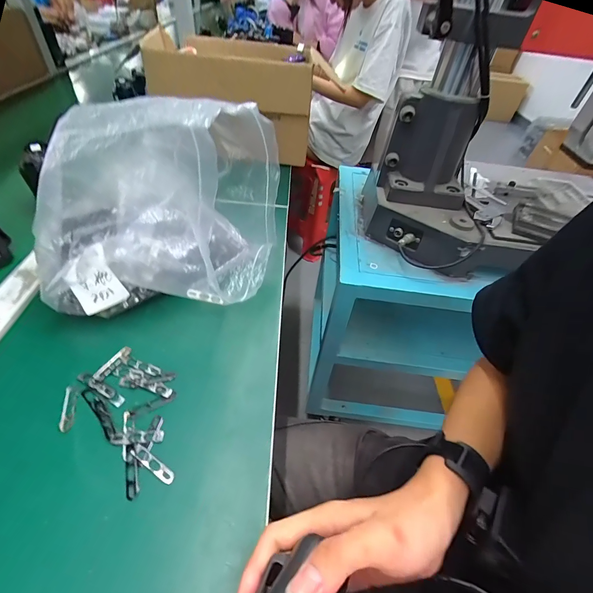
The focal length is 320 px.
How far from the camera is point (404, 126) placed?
0.638 m

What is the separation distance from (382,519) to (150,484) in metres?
0.186

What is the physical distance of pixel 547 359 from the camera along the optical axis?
26.4 centimetres

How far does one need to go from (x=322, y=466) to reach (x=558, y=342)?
326 millimetres

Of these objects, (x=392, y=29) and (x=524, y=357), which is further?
(x=392, y=29)

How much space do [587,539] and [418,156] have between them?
668mm

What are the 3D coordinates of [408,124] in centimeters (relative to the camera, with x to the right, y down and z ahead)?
(22.6, -34.5, 64.1)

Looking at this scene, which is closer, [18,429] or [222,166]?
[18,429]

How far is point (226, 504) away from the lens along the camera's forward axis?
0.852 ft

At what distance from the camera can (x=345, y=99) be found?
1119 mm

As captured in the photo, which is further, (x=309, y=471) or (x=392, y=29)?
(x=392, y=29)

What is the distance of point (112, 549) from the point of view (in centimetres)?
23.4

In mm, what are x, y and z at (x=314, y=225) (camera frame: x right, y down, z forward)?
(84, -334, 1494)

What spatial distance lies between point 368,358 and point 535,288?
1.733 ft

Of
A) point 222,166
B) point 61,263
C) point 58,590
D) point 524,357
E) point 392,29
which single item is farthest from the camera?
point 392,29

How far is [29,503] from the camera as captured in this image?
25.1 centimetres

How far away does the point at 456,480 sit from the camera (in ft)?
0.809

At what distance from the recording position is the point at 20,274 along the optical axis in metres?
0.399

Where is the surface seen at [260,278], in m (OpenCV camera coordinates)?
(-0.045, -0.023, 0.400)

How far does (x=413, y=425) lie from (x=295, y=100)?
93.2cm

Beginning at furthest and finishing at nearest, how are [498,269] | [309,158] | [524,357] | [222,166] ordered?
1. [309,158]
2. [498,269]
3. [222,166]
4. [524,357]

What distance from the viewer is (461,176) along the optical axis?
72.1 cm

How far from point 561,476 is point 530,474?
0.068 ft
